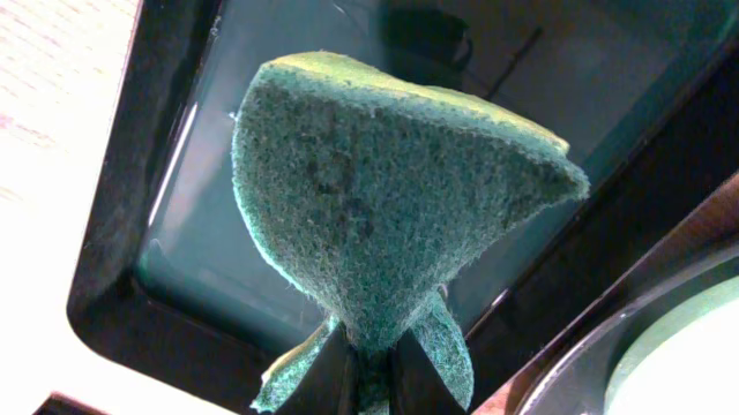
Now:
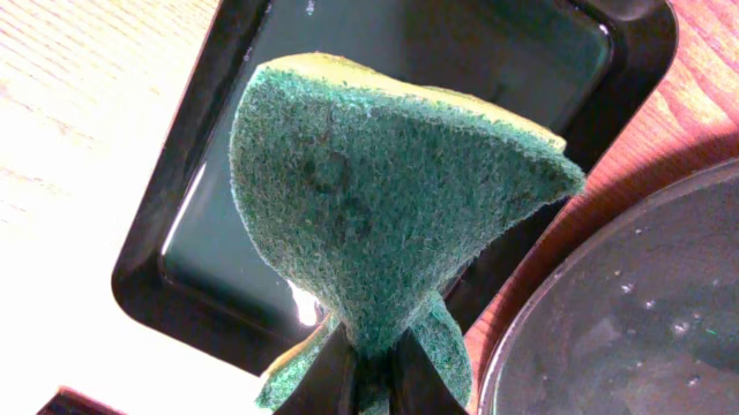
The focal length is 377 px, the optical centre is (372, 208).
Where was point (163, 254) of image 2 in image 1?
[137, 270]
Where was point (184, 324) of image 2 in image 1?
[164, 356]
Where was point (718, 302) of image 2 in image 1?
out of view
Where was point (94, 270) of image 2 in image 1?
[66, 282]
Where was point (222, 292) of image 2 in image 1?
[210, 312]
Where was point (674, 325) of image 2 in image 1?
out of view
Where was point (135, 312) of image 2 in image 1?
[103, 347]
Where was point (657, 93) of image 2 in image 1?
out of view
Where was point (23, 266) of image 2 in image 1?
out of view
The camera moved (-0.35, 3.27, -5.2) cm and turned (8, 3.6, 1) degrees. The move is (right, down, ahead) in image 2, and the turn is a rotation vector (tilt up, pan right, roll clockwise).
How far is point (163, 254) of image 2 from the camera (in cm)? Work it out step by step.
In image 1: (137, 270)
Lens distortion: small
With the camera's turn undone = (137, 270) rotated by (-8, -3.6, -1) degrees = (95, 334)
Disparity in y = 334 − 254 = 80 px
Pixels from centre = 334 − 208 = 126 px
Depth = (focal length × move down − pixels from centre × move ahead) ÷ disparity = (377 × 3.27 − 126 × (-5.2)) ÷ 80 = (1232.79 − (-655.2)) ÷ 80 = 1887.99 ÷ 80 = 23.6 cm
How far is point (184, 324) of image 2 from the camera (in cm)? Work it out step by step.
In image 1: (164, 356)
Lens distortion: small
With the camera's turn undone = (164, 356) rotated by (-8, -3.6, -1) degrees = (119, 433)
Disparity in y = 433 − 324 = 109 px
Pixels from centre = 433 − 208 = 225 px
Depth = (focal length × move down − pixels from centre × move ahead) ÷ disparity = (377 × 3.27 − 225 × (-5.2)) ÷ 109 = (1232.79 − (-1170)) ÷ 109 = 2402.79 ÷ 109 = 22.0 cm
